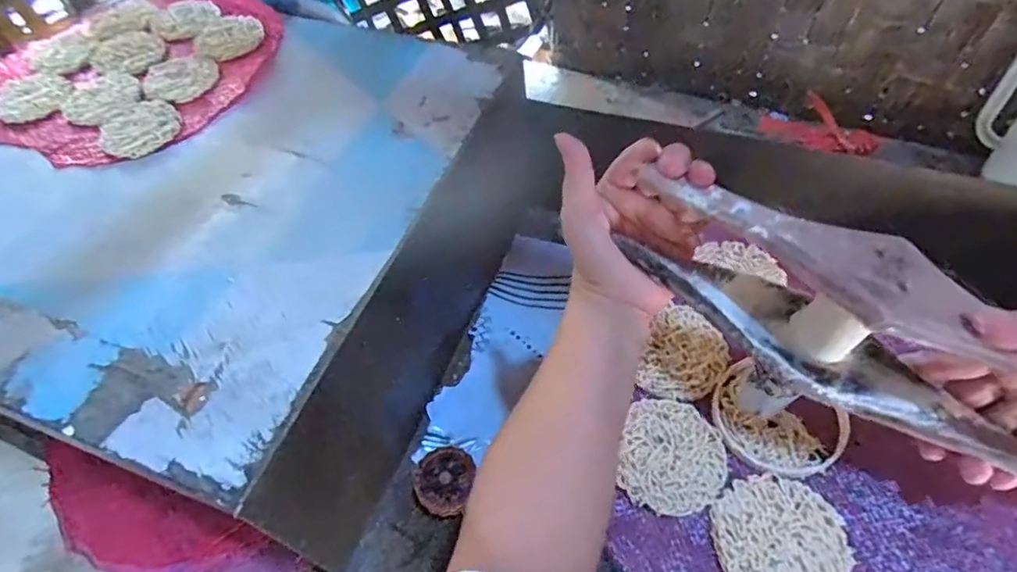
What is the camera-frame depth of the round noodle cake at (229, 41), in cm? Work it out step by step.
Opposite edges: (194, 51), (264, 26)
Actual span parallel to the image plane ≈ 8.8 cm
Span in pixels = √((264 − 194)² + (51 − 26)²) = 74 px
Focal length ≈ 570 px
Depth = focal length × actual span / span in pixels = 570 × 8.8 / 74 = 67.8 cm
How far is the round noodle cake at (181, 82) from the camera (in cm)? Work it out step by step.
Opposite edges: (142, 90), (220, 71)
Actual span parallel to the image plane ≈ 8.9 cm
Span in pixels = √((220 − 142)² + (90 − 71)²) = 80 px
Depth = focal length × actual span / span in pixels = 570 × 8.9 / 80 = 63.4 cm
